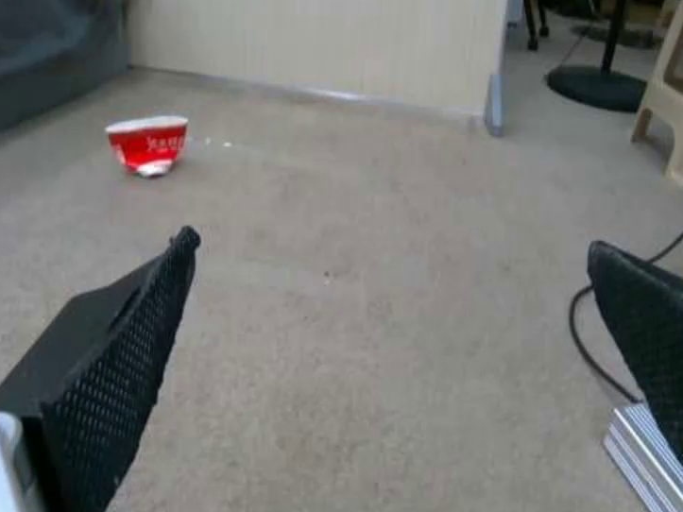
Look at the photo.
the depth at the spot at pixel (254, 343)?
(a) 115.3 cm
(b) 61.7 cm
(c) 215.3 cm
(b) 61.7 cm
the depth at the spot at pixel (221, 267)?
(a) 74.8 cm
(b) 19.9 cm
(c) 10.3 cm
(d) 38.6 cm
(a) 74.8 cm
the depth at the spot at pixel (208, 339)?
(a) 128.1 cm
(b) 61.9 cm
(b) 61.9 cm
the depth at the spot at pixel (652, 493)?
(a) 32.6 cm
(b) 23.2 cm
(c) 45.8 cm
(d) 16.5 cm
(c) 45.8 cm
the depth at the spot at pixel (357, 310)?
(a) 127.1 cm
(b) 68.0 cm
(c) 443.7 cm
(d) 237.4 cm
(b) 68.0 cm
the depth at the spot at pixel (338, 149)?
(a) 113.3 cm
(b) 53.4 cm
(a) 113.3 cm
